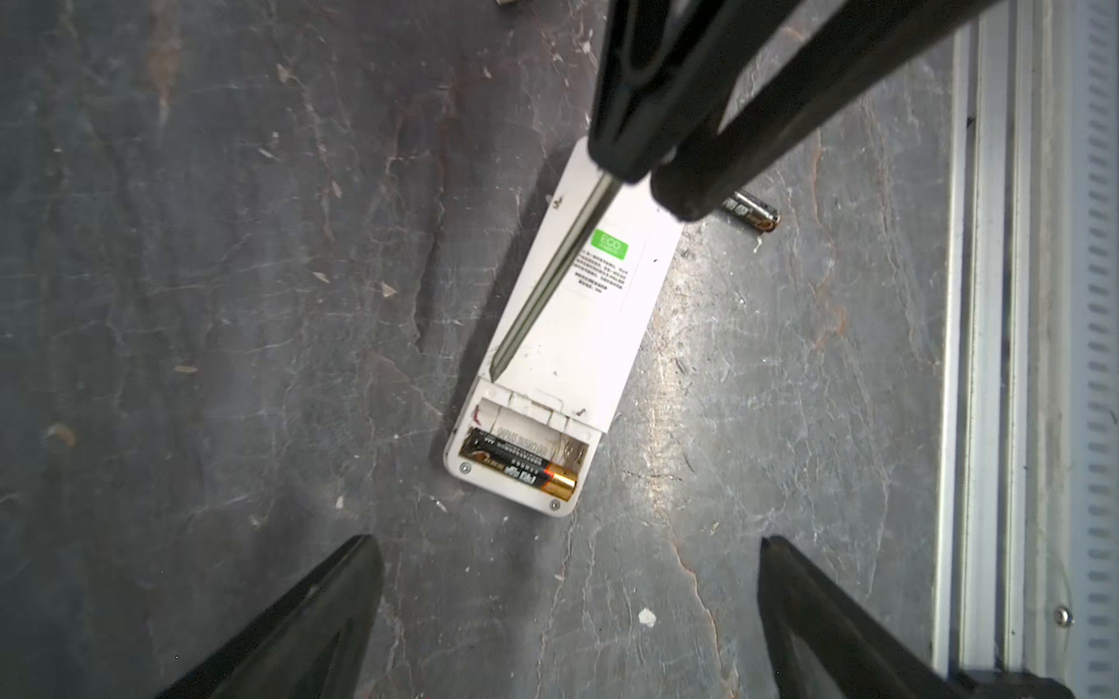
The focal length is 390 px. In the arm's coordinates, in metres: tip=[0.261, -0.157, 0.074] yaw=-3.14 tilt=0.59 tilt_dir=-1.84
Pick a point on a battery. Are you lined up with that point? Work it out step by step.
Battery: at (495, 452)
Going straight down, the gripper lands at: (537, 498)
Error right in the image ≈ -0.016 m
Error up in the image ≈ 0.017 m
Image right, in the arm's axes = (cos(yaw), sin(yaw)) = (cos(-3.14), sin(-3.14)) = (-1.000, -0.002)
Image up, in the arm's axes = (-sin(yaw), cos(yaw)) = (0.002, -1.000)
Move = error right · image right + error up · image up = -0.016 · (-1.000, -0.002) + 0.017 · (0.002, -1.000) = (0.016, -0.017) m
New position = tip + move = (0.261, -0.157) + (0.016, -0.017) = (0.277, -0.174) m
Distance to move = √(0.016² + (-0.017)²) = 0.023 m
Lined up (within 0.02 m)? 0.023 ≥ 0.02, so no
